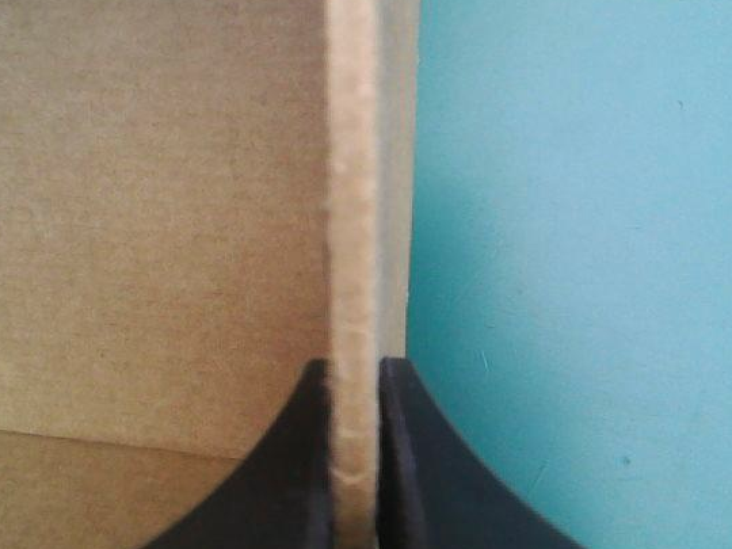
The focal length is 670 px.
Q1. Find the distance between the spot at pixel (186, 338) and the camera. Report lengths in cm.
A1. 19.1

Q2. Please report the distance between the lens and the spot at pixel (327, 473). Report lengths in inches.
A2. 3.3

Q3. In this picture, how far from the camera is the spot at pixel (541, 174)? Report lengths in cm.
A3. 33.8

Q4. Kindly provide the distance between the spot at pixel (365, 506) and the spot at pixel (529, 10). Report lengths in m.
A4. 0.315

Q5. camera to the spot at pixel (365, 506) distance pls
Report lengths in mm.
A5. 96

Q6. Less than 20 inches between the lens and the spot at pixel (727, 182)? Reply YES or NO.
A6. YES

